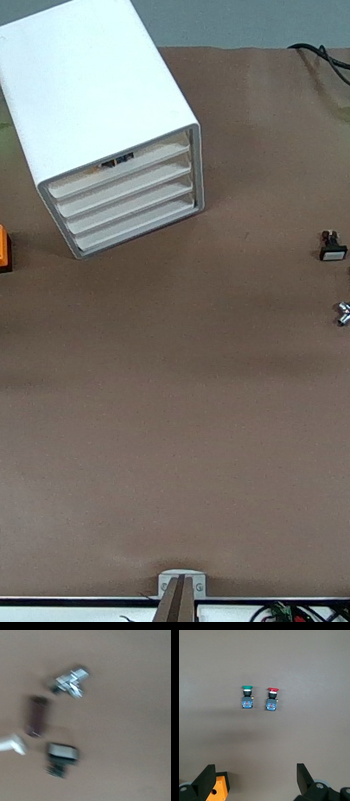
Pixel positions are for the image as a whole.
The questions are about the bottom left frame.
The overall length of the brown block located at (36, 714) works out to 6.7 cm.
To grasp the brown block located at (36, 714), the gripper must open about 3.1 cm.
